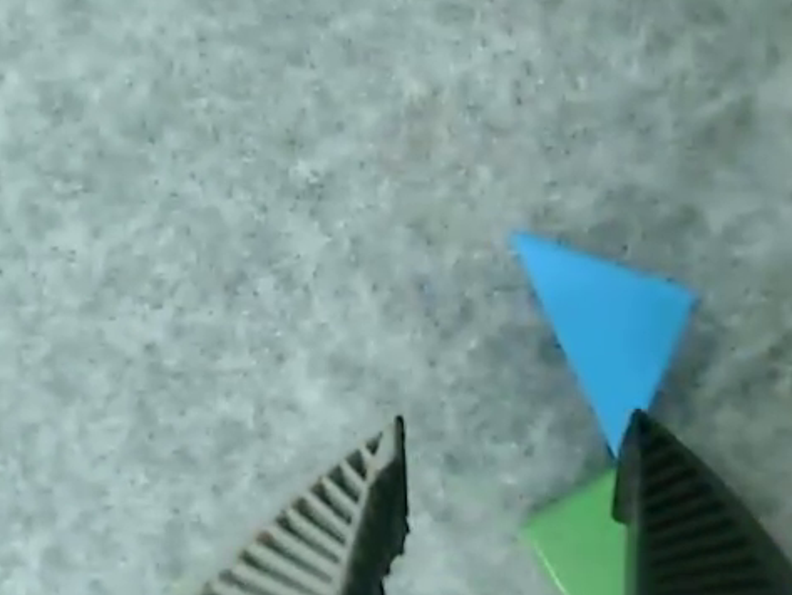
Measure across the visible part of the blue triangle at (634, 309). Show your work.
Physical size ≈ 2.2 cm
Endpoints: (561, 345), (680, 287)
Size in pixels = √((680 - 561)² + (345 - 287)²) = 132 px
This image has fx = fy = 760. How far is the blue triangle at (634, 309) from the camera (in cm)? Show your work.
Depth = focal length · physical size / size in pixels = 760 · 2.2 / 132 = 12.7 cm
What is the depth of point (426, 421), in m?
0.14
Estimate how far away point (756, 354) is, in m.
0.14
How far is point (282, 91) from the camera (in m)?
0.14
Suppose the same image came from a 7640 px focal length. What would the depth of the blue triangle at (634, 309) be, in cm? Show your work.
Depth = focal length · physical size / size in pixels = 7640 · 2.2 / 132 = 127.3 cm
